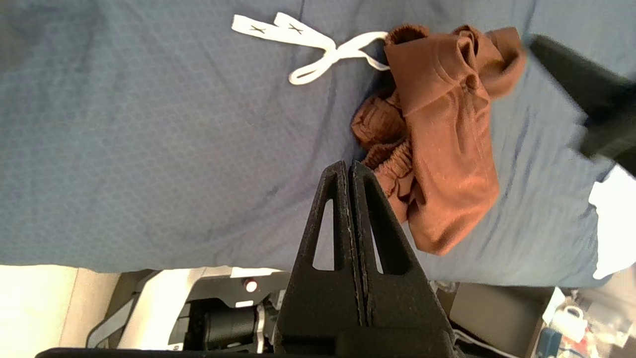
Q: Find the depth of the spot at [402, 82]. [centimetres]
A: I'd estimate 31.0 centimetres.
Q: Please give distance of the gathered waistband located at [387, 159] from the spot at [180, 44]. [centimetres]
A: It's about 21.2 centimetres.
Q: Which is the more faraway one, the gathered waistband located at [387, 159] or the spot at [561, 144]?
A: The farther one is the spot at [561, 144].
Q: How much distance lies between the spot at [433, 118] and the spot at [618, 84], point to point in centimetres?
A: The distance is about 13.0 centimetres.
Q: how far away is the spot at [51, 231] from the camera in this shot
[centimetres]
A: It's 24.8 centimetres away.
